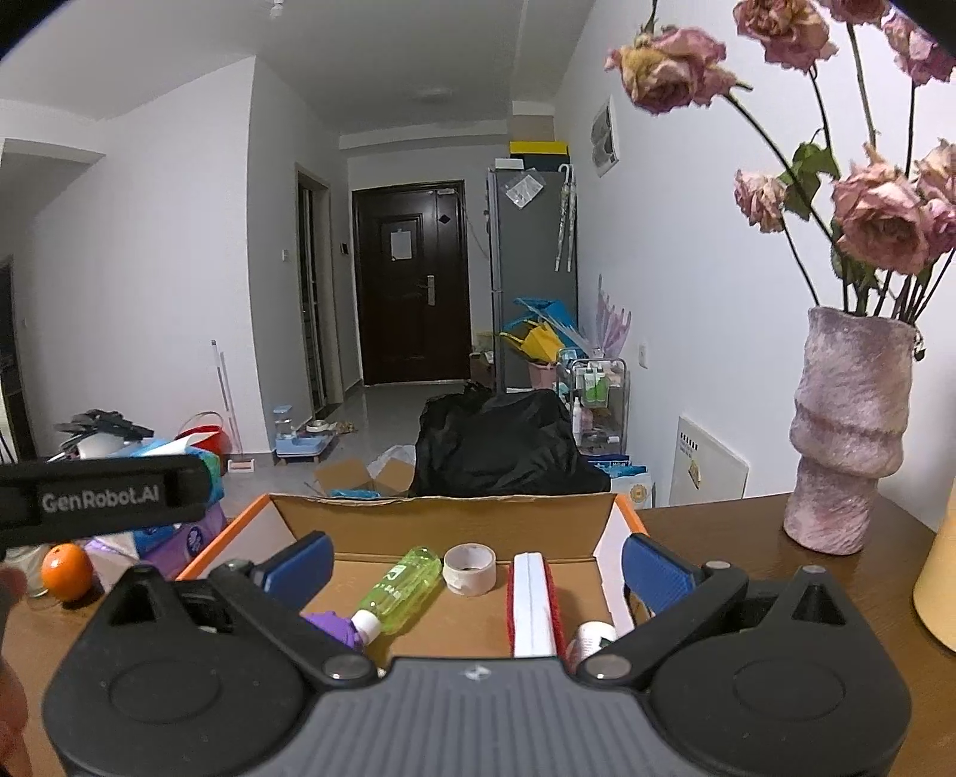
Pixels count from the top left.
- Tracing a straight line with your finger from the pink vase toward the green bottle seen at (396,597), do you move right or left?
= left
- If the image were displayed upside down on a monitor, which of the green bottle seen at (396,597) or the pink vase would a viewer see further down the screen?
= the pink vase
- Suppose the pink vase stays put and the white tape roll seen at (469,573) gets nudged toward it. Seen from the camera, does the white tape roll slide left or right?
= right
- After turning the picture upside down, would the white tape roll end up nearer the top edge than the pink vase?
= yes
